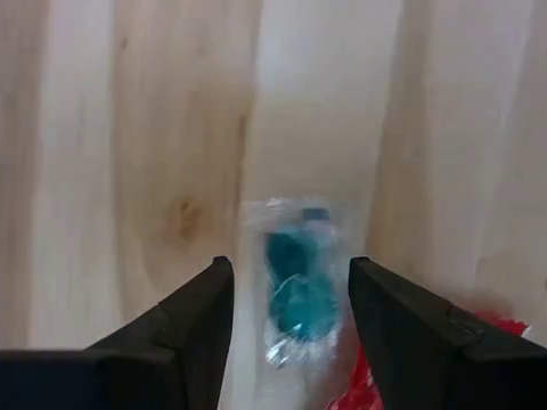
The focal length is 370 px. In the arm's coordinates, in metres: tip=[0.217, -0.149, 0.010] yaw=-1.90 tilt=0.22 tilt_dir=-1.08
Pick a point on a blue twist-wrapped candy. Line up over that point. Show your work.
Blue twist-wrapped candy: at (299, 288)
Where the gripper would land: (280, 253)
Gap right in the picture: about 0.007 m
Gap up in the picture: about -0.014 m
Picture right, in the arm's axes = (cos(yaw), sin(yaw)) = (cos(-1.90), sin(-1.90)) = (-0.323, -0.946)
Picture up, in the arm's axes = (-sin(yaw), cos(yaw)) = (0.946, -0.323)
Move = gap right * picture right + gap up * picture up = 0.007 * (-0.323, -0.946) + (-0.014) * (0.946, -0.323) = (-0.016, -0.002) m
Target = tip + move = (0.217, -0.149) + (-0.016, -0.002) = (0.201, -0.151) m
Length of the move = sqrt((-0.016)^2 + (-0.002)^2) = 0.016 m
Lined up before moving (within 0.02 m)? 0.016 < 0.02, so yes
